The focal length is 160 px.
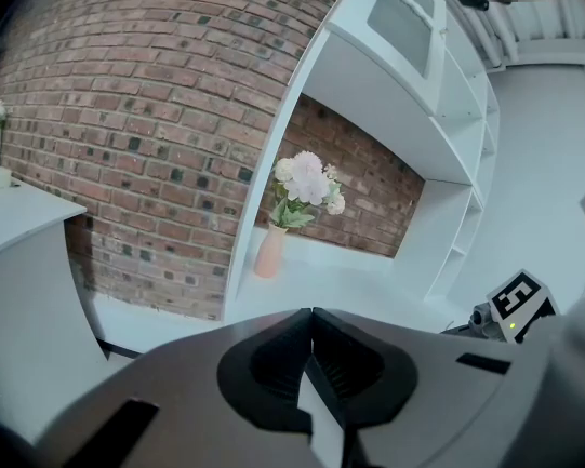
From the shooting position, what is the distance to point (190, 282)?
56.5 centimetres

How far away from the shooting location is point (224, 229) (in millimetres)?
533

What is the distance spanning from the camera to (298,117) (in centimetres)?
46.3

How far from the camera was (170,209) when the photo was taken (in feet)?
1.519

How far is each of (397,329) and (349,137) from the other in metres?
0.636

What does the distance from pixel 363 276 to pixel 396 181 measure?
0.467m

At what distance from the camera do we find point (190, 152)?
0.424m

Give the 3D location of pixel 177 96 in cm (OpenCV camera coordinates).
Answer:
(-35.5, -40.0, 34.9)

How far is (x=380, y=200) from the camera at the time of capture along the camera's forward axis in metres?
0.665

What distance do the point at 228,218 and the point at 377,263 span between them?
0.640 m

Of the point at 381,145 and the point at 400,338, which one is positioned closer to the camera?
the point at 400,338

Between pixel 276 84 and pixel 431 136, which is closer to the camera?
pixel 431 136

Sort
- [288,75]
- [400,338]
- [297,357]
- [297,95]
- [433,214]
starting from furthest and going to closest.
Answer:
[433,214], [288,75], [297,95], [297,357], [400,338]

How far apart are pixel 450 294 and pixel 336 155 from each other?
977 millimetres

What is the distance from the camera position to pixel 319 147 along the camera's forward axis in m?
0.518

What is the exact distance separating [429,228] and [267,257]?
2.179 ft

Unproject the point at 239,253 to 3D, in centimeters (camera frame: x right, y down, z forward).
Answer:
(-8.3, 3.1, 25.4)

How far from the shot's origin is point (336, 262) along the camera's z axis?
60.8cm

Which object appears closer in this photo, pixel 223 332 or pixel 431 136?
pixel 223 332

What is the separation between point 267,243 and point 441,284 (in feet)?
2.941

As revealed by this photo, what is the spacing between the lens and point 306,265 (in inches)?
21.44

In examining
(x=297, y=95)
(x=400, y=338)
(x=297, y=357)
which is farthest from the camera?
(x=297, y=95)

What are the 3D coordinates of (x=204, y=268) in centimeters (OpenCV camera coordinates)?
(-31.8, 12.6, 56.3)
